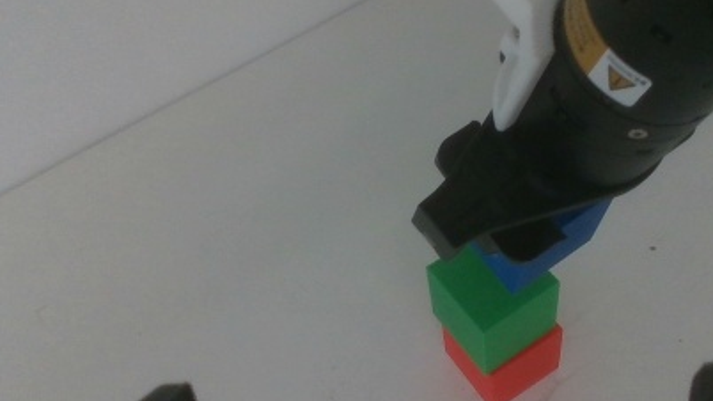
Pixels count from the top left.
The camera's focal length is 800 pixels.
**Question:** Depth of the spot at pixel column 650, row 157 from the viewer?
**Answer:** 254 mm.

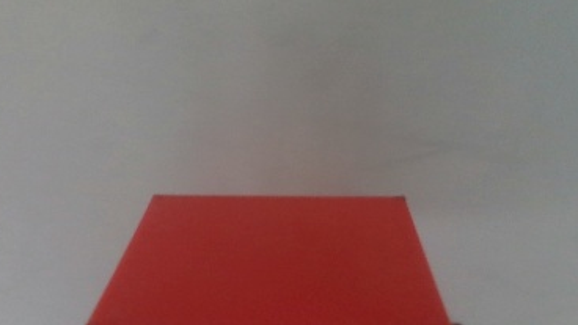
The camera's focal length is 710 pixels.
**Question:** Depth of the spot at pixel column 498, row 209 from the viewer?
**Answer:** 181 mm.

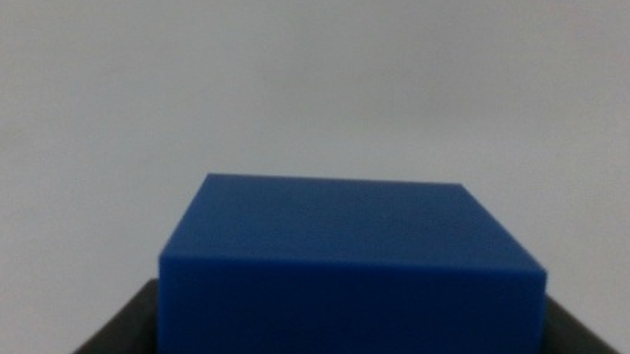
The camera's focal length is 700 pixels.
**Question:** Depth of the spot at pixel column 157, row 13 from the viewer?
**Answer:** 200 mm.

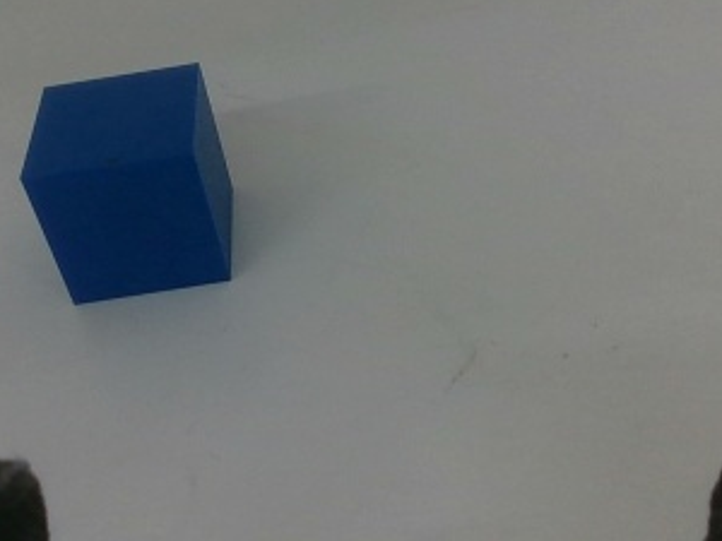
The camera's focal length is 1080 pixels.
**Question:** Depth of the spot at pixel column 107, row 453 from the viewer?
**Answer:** 294 mm.

